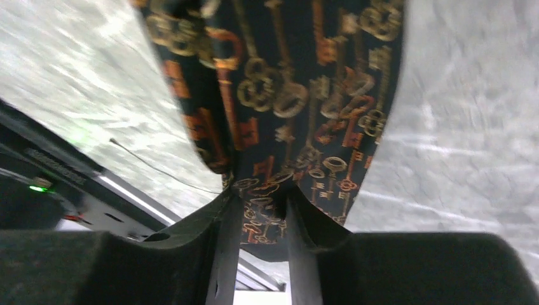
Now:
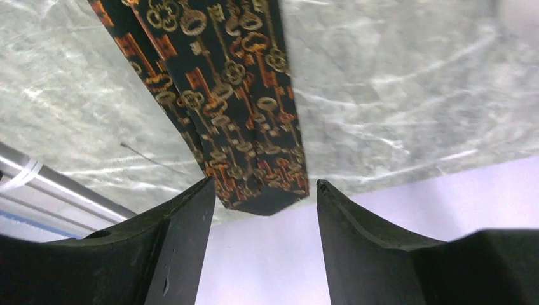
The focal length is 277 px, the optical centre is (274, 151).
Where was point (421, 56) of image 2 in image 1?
out of view
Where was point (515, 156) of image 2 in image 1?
out of view
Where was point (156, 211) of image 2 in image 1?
on the gripper
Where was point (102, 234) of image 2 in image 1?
on the gripper
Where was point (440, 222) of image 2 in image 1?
out of view
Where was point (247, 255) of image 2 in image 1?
out of view
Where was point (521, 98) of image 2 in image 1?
out of view
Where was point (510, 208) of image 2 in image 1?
out of view
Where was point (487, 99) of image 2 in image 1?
out of view
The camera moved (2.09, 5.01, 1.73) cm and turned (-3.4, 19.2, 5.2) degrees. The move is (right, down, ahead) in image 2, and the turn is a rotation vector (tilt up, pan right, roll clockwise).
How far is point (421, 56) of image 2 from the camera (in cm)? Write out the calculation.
Match in image 1: out of view, so can't triangulate
Depth by eye ≈ 14.5 cm
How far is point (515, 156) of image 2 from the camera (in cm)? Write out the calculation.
Match in image 1: out of view, so can't triangulate
Depth by eye ≈ 25.6 cm
